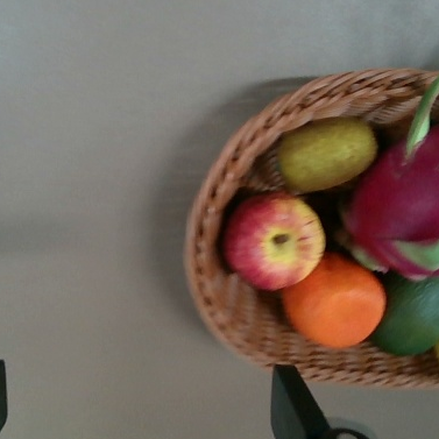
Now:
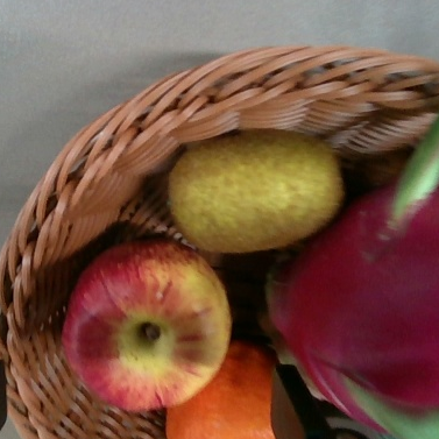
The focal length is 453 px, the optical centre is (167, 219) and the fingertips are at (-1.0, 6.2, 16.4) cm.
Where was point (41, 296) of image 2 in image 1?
[212, 232]
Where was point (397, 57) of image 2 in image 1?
[397, 70]
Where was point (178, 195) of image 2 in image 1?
[288, 160]
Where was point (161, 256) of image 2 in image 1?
[280, 197]
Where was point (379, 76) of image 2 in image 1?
[388, 81]
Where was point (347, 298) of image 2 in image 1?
[388, 200]
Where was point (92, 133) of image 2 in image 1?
[242, 134]
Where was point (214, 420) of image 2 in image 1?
[322, 289]
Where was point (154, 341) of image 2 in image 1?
[283, 244]
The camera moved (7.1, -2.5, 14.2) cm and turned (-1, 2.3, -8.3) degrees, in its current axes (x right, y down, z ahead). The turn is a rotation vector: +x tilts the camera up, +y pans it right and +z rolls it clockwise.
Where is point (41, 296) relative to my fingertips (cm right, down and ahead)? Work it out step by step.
Same point in image 1: (212, 232)
Lens distortion: small
With the camera's turn undone = (212, 232) rotated by (1, -2.3, 8.3) degrees = (192, 229)
Shift in x = 192 - 41 = 151 px
Pixels from centre = 192 - 167 = 25 px
Depth = (focal length * move right - pixels from centre * move ahead) / shift = (453 * 7.1 - 25 * 14.2) / 151 = (3216.3 - 355) / 151 = 2861.3 / 151 = 18.9 cm
Right of the camera = (x - centre x) * depth / focal length = (41 - 167) * 18.9 / 453 = -5.3 cm
Down from the camera = (y - centre y) * depth / focal length = (296 - 219) * 18.9 / 453 = 3.2 cm
From the fingertips = (right, down, depth) - fingertips = (-5.3, 3.2, 18.9) - (-1.0, 6.2, 16.4) = (-4.3, -3.0, 2.5) cm
Would closing now pinch that exact spot? no
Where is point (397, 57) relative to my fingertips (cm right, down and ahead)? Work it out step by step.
Same point in image 1: (397, 70)
Lens distortion: small
With the camera's turn undone = (397, 70) rotated by (1, -2.3, 8.3) degrees = (395, 97)
Shift in y = 97 - 57 = 40 px
Pixels from centre = 97 - 219 = -122 px
Depth = (focal length * move down - pixels from centre * move ahead) / shift = (453 * (-2.5) - (-122) * 14.2) / 40 = (-1132.5 - (-1732.4)) / 40 = 599.9 / 40 = 15.0 cm
Right of the camera = (x - centre x) * depth / focal length = (397 - 167) * 15.0 / 453 = 7.6 cm
Down from the camera = (y - centre y) * depth / focal length = (57 - 219) * 15.0 / 453 = -5.4 cm
From the fingertips = (right, down, depth) - fingertips = (7.6, -5.4, 15.0) - (-1.0, 6.2, 16.4) = (8.6, -11.6, -1.4) cm
Would closing now pinch that exact spot? no
